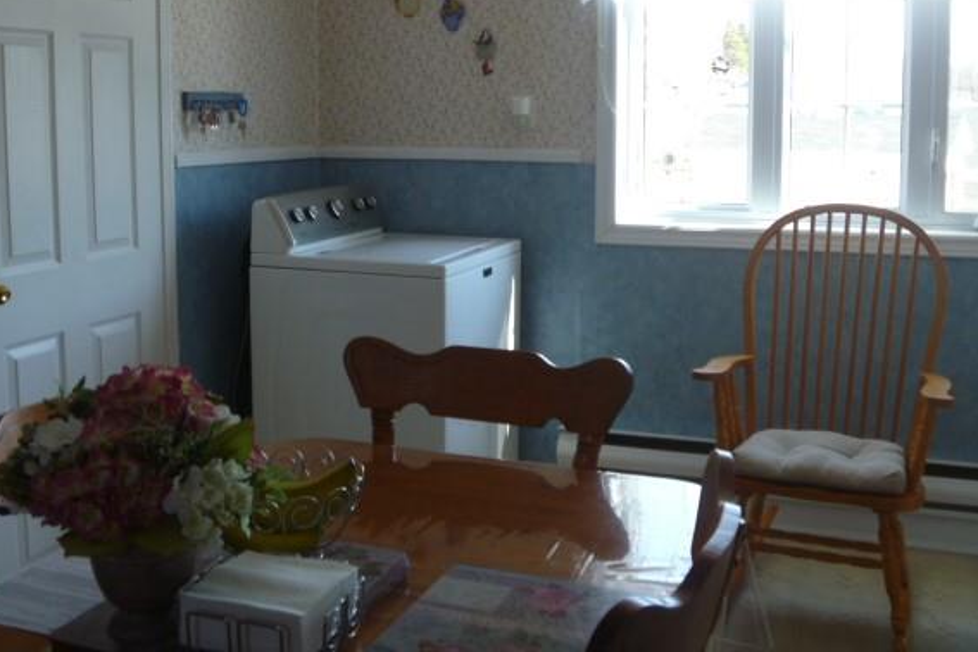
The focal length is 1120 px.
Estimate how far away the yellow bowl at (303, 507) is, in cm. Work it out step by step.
Edges: (225, 534), (359, 497)
Real size ≈ 19.8 cm
Size in the image = √((359 - 225)² + (534 - 497)²) = 139 px
Distance from the camera = focal length × real size / size in the image = 1120 × 19.8 / 139 = 159.5 cm
